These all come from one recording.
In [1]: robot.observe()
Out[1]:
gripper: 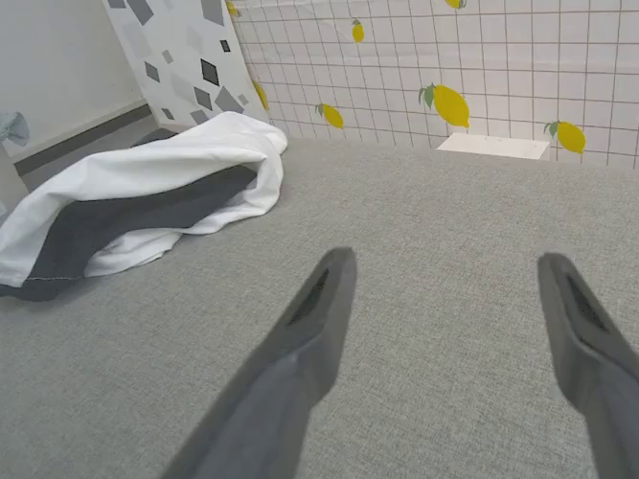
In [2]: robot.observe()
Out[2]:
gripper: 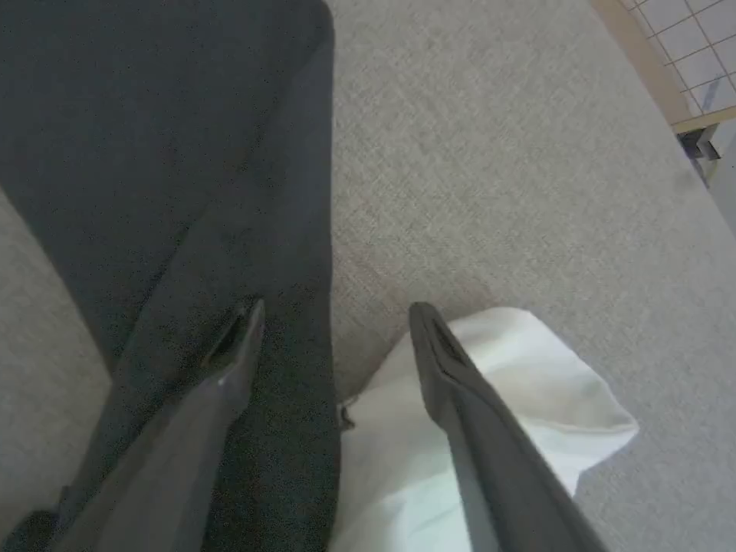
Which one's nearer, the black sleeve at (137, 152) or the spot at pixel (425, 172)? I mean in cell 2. The black sleeve at (137, 152).
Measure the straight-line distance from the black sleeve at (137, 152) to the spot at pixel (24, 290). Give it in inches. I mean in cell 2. 1.7 inches.
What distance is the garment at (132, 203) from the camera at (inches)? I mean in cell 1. 15.0 inches.
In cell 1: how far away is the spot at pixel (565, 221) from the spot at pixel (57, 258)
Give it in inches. 14.0 inches.
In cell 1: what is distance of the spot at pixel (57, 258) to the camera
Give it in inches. 14.7 inches.
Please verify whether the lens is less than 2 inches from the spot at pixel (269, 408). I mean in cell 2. No.
